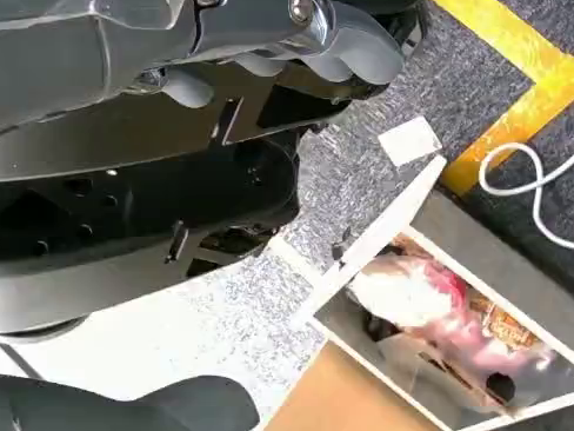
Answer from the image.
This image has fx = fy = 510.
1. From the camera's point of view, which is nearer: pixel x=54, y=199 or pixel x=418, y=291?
Pixel x=54, y=199.
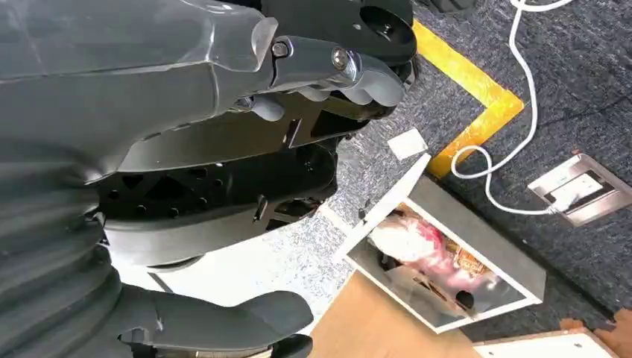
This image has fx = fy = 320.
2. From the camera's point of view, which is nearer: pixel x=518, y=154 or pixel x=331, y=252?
Pixel x=518, y=154.
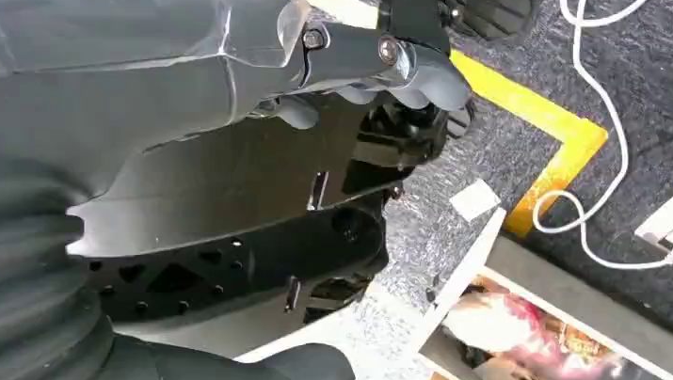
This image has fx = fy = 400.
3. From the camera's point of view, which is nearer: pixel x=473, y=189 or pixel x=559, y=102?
Pixel x=559, y=102.
